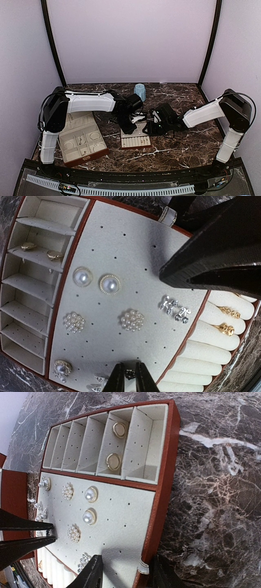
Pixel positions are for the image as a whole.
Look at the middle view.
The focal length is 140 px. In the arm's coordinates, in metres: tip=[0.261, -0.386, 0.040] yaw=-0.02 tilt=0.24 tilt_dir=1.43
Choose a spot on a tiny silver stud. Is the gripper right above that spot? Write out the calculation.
Tiny silver stud: at (130, 374)
Spot straight below the gripper: (130, 368)
Error right in the picture ≈ 0.000 m
Error up in the picture ≈ -0.003 m
Picture right, in the arm's axes = (cos(yaw), sin(yaw)) = (cos(-0.02), sin(-0.02)) = (1.000, -0.020)
Picture up, in the arm's axes = (-sin(yaw), cos(yaw)) = (0.020, 1.000)
Move = error right * picture right + error up * picture up = 0.000 * (1.000, -0.020) + (-0.003) * (0.020, 1.000) = (0.000, -0.003) m
New position = tip + move = (0.261, -0.386) + (0.000, -0.003) = (0.261, -0.389) m
Length of the move = sqrt(0.000^2 + (-0.003)^2) = 0.003 m
Lined up (within 0.02 m)? 0.003 < 0.02, so yes
